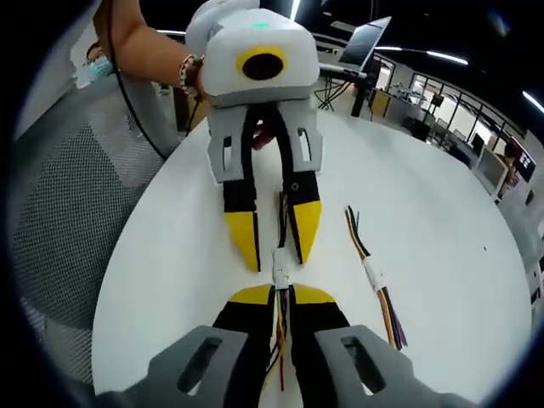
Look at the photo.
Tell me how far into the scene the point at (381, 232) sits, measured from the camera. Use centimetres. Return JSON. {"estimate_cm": 17.9}
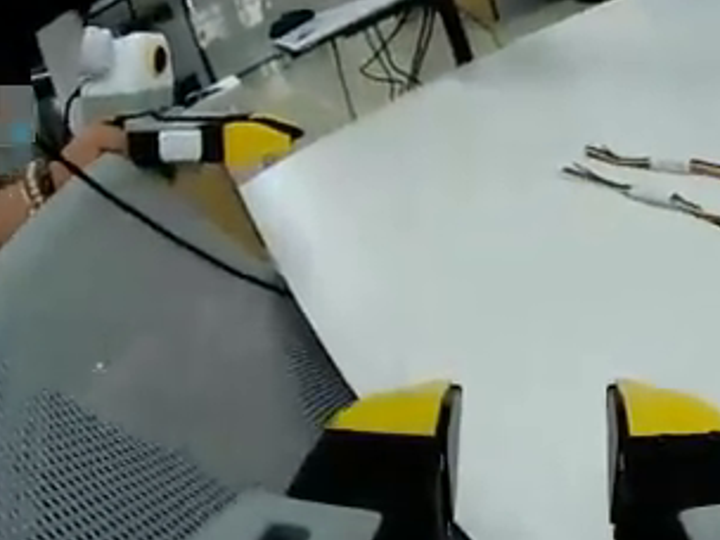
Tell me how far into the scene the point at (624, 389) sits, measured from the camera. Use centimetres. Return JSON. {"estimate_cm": 9.7}
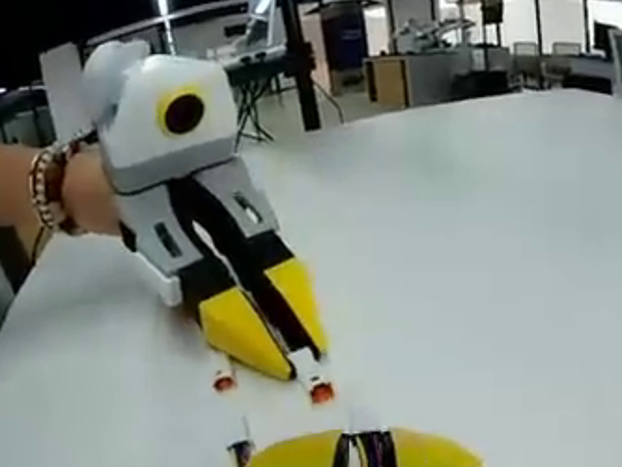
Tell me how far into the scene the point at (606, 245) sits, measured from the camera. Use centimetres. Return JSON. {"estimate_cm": 20.9}
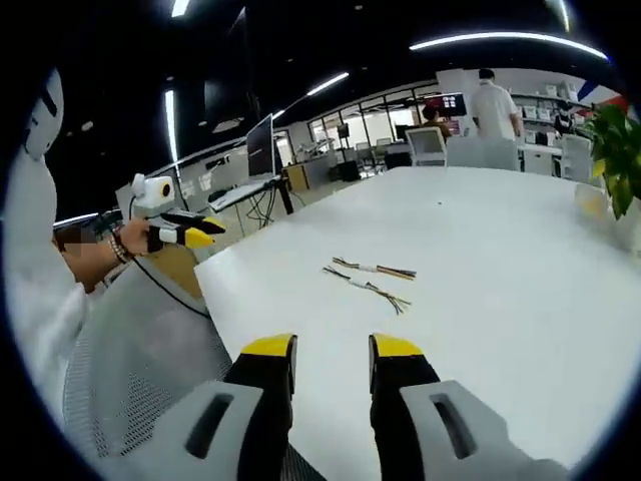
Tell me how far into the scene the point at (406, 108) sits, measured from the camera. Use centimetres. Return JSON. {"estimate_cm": 421.0}
